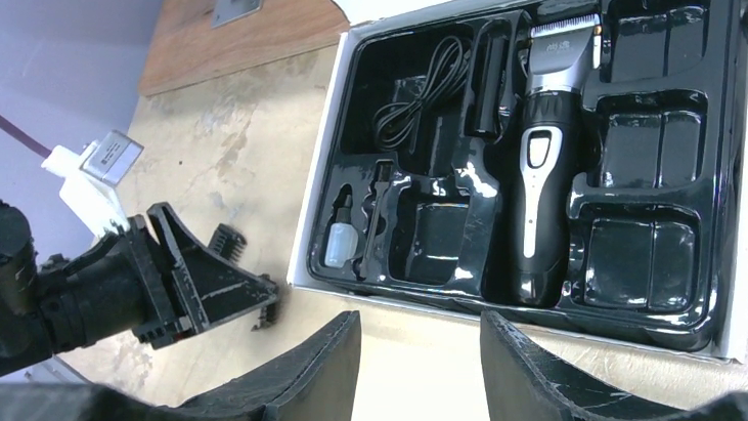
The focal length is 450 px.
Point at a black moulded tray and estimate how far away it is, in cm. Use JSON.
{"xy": [652, 206], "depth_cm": 21.7}
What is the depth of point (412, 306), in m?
0.275
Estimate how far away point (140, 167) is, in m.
0.622
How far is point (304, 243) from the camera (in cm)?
32.7
